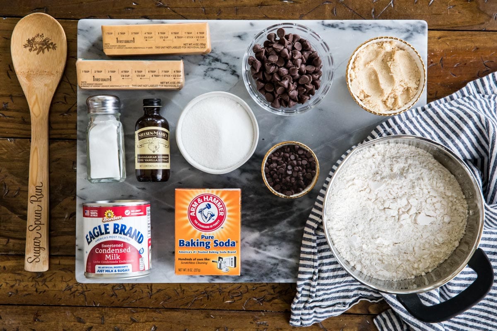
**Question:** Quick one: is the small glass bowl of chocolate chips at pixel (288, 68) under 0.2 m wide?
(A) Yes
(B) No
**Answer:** A

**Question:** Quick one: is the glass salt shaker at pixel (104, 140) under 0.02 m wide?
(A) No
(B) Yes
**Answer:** A

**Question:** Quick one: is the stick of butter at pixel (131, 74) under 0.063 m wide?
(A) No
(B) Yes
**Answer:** B

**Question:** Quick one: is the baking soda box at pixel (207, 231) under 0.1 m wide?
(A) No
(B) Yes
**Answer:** B

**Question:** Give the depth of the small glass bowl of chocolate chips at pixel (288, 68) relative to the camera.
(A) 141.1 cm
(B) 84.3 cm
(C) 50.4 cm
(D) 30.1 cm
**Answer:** C

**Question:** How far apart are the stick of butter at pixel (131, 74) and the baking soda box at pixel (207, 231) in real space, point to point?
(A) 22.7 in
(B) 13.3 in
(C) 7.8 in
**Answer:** C

